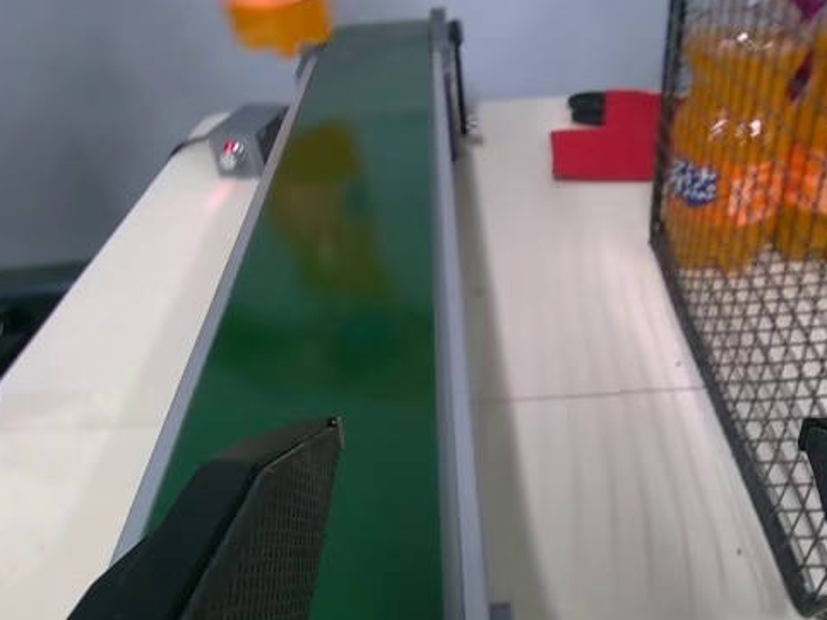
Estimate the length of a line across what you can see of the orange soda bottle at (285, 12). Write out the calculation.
Real size ≈ 6.0 cm
Edges: (228, 12), (327, 12)
Apparent size = 327 − 228 = 99 px
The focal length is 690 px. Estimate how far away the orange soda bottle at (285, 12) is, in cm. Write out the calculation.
Distance from the camera = focal length × real size / apparent size = 690 × 6.0 / 99 = 41.8 cm
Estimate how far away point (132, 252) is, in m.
0.456
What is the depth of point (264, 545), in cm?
7.2
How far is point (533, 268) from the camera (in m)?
0.405
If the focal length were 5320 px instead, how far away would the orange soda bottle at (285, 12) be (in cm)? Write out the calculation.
Distance from the camera = focal length × real size / apparent size = 5320 × 6.0 / 99 = 322.4 cm
